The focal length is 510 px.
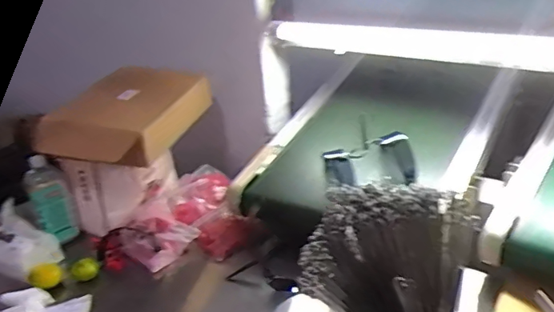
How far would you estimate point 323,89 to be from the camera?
142.9 centimetres

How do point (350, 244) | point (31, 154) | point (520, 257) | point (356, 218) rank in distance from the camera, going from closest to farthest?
1. point (350, 244)
2. point (356, 218)
3. point (520, 257)
4. point (31, 154)

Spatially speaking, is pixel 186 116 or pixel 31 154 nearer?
pixel 31 154

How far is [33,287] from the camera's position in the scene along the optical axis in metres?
1.081

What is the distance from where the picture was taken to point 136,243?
3.866ft

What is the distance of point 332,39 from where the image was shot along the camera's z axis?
4.390 feet

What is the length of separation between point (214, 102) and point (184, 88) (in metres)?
0.084

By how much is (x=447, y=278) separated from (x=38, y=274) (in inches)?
33.89

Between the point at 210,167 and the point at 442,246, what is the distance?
819 millimetres

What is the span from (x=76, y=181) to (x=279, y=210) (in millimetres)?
488

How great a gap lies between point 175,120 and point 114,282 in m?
0.415

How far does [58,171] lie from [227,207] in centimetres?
40.7

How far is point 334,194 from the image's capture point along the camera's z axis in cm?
74.2

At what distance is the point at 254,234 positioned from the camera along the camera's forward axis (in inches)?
45.18

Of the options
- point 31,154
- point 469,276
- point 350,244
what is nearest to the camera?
point 350,244

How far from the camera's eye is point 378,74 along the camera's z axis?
1.422m

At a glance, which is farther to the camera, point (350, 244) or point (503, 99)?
point (503, 99)

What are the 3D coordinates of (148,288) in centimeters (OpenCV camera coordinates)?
(-29.2, 30.1, 116.2)

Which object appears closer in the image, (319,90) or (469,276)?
(469,276)

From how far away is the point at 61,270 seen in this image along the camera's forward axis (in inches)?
44.48

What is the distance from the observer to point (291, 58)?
1.340 m

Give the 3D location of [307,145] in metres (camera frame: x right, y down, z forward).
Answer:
(0.074, -0.026, 1.224)

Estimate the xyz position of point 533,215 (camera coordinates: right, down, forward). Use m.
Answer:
(0.475, 0.110, 0.947)
